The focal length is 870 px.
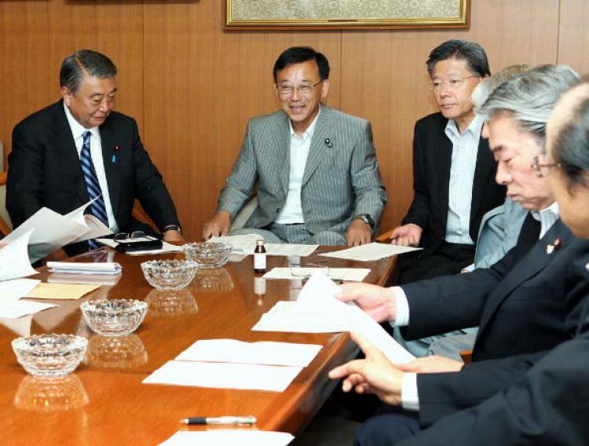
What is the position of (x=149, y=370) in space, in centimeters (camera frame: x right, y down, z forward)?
(-36, 36, 213)

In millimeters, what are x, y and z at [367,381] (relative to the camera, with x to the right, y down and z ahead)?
(176, 380, 2084)

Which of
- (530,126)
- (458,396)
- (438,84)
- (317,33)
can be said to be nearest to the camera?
(458,396)

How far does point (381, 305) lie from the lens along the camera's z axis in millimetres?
2842

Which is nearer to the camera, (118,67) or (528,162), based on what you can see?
(528,162)

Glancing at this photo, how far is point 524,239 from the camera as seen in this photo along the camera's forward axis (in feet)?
9.95

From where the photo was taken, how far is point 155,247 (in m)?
4.00

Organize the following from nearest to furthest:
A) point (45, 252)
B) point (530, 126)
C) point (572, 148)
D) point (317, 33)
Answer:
point (572, 148) < point (530, 126) < point (45, 252) < point (317, 33)

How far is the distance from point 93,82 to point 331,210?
1.59 metres

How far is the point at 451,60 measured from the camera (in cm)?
491

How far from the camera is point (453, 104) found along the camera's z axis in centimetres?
486

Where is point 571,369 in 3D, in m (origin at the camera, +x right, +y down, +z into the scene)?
(0.51, 0.27, 1.61)

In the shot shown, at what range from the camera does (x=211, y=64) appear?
251 inches

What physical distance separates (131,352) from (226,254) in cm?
133

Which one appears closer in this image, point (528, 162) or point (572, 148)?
point (572, 148)

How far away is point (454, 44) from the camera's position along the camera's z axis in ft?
16.1

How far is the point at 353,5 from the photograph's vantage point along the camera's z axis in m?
5.97

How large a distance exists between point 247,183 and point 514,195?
2.97m

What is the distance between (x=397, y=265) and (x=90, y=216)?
1.58 metres

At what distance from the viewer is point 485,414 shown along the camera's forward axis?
5.56 ft

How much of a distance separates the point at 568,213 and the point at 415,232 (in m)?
2.91

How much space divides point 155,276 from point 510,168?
4.23 feet

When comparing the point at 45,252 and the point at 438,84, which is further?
the point at 438,84
